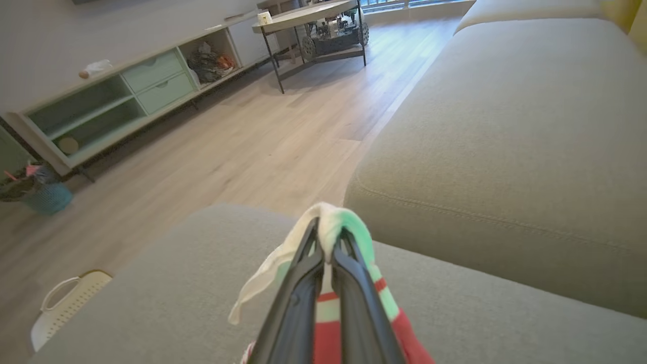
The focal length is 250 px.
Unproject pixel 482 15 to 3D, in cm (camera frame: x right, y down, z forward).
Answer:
(72.4, -85.4, 110.3)

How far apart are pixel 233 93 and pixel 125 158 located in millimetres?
1038

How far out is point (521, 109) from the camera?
1.448 feet

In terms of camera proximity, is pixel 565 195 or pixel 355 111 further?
pixel 355 111

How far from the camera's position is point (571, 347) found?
0.591ft

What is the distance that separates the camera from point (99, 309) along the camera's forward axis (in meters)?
0.322

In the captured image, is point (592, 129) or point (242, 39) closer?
point (592, 129)

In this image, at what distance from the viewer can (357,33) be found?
2.376 metres

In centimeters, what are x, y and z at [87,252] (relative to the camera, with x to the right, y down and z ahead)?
(-102.4, 21.3, 104.4)

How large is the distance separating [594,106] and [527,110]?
0.346 feet

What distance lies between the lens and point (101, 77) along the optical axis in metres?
1.432

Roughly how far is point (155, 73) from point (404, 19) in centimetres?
278.9

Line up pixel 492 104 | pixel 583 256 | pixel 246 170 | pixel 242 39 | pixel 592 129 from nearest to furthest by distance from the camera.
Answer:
pixel 583 256 → pixel 592 129 → pixel 492 104 → pixel 246 170 → pixel 242 39

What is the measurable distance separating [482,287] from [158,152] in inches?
76.19

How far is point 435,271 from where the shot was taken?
0.256m

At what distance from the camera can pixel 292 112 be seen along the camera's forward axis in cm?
162.1

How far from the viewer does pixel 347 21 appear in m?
2.551

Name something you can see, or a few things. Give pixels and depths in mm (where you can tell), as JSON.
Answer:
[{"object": "garment", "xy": [333, 225]}, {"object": "low cabinet", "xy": [111, 101], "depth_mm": 1579}, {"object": "beige sofa", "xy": [506, 126], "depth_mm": 418}, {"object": "small table", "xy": [303, 17], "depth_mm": 1562}]
